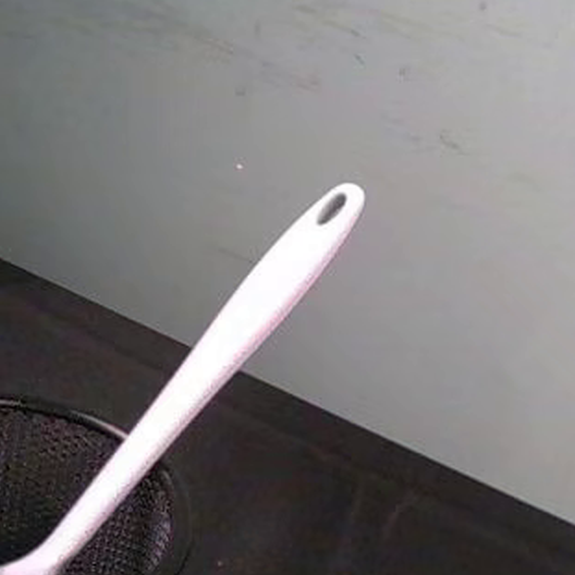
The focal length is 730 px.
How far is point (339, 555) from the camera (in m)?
0.34
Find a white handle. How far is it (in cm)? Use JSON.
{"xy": [296, 261], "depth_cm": 19.5}
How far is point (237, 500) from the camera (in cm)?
34.9
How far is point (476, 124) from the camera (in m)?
0.65
